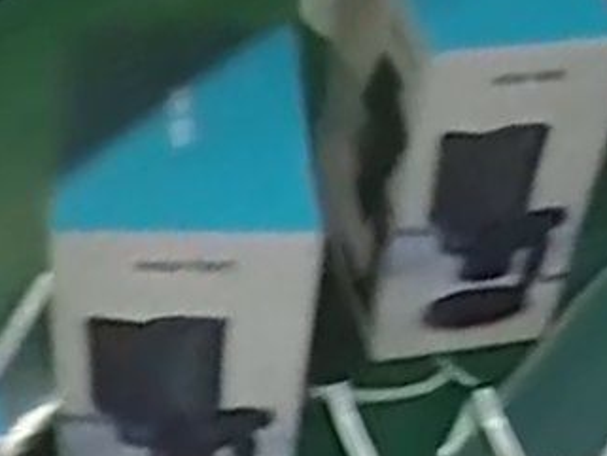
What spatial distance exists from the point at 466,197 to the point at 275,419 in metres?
0.178

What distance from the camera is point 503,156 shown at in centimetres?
77.0

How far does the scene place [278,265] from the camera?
2.052ft

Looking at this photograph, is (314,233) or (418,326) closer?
(314,233)

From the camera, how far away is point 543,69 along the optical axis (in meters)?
0.741

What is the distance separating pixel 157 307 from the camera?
2.108 ft

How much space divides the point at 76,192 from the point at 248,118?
82 millimetres

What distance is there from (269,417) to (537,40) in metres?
0.232

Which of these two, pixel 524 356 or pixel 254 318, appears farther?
pixel 524 356

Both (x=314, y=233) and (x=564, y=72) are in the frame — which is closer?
(x=314, y=233)

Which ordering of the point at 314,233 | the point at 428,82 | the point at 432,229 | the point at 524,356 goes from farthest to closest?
the point at 524,356
the point at 432,229
the point at 428,82
the point at 314,233

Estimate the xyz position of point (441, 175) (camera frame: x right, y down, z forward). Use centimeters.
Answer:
(7.4, -2.8, 77.7)

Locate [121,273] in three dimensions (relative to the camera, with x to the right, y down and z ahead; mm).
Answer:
(-79, 20, 629)

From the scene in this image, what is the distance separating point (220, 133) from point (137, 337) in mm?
100

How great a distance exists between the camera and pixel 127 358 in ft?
2.165

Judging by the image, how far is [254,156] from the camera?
24.92 inches

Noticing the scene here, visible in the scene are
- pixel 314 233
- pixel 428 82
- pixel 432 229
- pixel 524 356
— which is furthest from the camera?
pixel 524 356

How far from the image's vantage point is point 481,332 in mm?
885

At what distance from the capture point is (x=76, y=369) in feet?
2.175

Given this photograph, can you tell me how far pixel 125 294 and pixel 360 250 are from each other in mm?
263

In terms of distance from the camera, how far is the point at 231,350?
2.181 feet

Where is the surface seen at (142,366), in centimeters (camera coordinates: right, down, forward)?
(-7.4, 6.3, 66.4)
